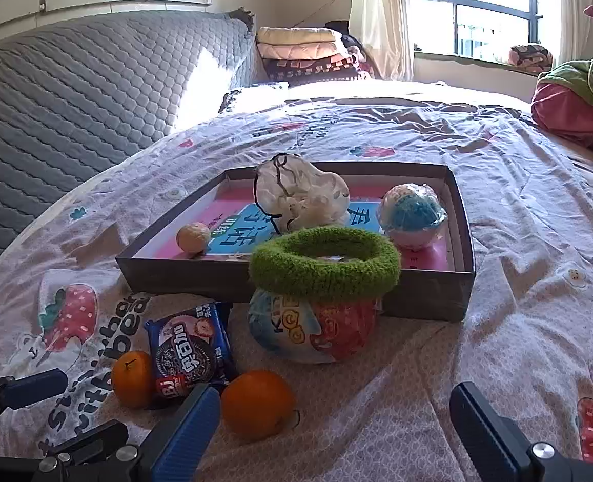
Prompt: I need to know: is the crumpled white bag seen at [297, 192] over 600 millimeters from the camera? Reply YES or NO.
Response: NO

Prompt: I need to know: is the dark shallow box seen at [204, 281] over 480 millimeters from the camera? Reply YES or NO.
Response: NO

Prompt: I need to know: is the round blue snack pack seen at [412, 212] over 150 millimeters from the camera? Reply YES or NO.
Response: YES

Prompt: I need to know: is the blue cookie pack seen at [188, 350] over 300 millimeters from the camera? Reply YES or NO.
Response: NO

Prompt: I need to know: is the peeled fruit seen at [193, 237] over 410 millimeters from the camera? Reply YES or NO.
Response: NO

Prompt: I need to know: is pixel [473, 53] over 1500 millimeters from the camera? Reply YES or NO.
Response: YES

